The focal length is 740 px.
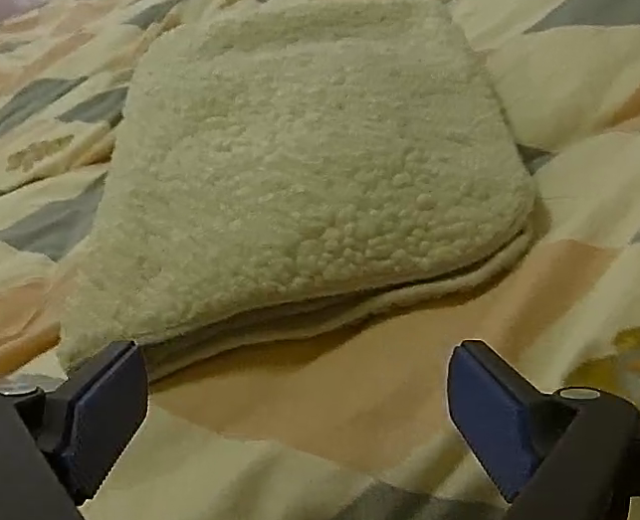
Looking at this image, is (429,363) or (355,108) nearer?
(429,363)

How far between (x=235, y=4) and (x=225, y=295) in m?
0.68

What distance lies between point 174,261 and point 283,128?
9.5 centimetres

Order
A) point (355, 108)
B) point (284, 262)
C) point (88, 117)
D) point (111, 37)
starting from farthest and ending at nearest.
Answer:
1. point (111, 37)
2. point (88, 117)
3. point (355, 108)
4. point (284, 262)

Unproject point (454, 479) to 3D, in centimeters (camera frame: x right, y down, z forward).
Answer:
(5.1, 8.4, 27.3)

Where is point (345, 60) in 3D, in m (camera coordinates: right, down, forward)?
(0.016, -0.120, 0.439)

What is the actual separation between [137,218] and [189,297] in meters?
0.07

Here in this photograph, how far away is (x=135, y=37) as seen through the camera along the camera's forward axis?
3.109 feet

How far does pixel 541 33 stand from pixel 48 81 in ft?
2.25

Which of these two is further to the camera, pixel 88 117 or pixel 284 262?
pixel 88 117

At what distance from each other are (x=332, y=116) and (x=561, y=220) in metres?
0.13

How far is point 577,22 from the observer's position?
1.628 ft

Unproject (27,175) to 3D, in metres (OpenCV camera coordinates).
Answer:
(-0.292, -0.081, 0.702)

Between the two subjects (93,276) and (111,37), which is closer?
(93,276)

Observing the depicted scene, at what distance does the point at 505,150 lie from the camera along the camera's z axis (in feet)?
1.24

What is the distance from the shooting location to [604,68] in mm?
448

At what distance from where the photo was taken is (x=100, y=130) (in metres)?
0.73

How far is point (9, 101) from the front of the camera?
0.96 m

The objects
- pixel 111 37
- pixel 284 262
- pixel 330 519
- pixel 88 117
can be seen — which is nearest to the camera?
pixel 330 519

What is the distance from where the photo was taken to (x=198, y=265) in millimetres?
336

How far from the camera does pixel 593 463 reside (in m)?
0.08

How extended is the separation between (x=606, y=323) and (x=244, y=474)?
0.16m

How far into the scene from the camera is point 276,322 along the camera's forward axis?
1.123ft
